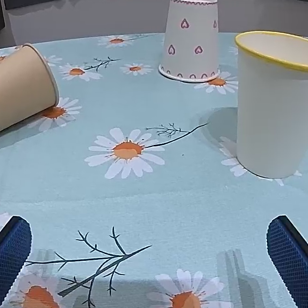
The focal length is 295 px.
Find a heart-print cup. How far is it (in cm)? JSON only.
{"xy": [190, 38], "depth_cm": 30.2}
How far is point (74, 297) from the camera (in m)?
0.130
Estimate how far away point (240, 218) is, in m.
0.170
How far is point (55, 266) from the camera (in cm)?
14.5
